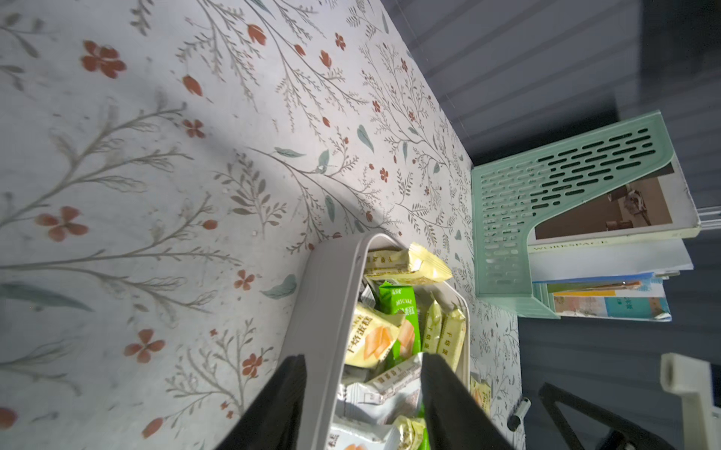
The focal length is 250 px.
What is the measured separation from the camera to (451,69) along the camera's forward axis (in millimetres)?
448

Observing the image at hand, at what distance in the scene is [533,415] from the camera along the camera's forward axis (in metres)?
0.609

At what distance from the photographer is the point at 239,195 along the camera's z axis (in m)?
0.169

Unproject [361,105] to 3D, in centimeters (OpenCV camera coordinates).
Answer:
(0.2, -12.7, 28.8)

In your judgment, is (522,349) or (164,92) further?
(522,349)

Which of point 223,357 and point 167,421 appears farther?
point 223,357

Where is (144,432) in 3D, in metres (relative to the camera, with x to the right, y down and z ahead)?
(-0.101, 0.092, 0.119)

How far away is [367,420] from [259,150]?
198 millimetres

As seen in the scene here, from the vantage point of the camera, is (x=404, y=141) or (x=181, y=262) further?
(x=404, y=141)

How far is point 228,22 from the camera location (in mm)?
181

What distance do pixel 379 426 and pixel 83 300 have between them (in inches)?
7.14

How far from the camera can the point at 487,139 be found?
1.799ft

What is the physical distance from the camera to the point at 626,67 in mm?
391

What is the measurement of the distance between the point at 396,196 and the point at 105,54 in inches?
10.27

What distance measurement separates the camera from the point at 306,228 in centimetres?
20.6

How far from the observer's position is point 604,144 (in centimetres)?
40.5

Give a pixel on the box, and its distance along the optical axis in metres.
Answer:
(401, 302), 0.243 metres

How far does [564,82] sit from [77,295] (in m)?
0.621
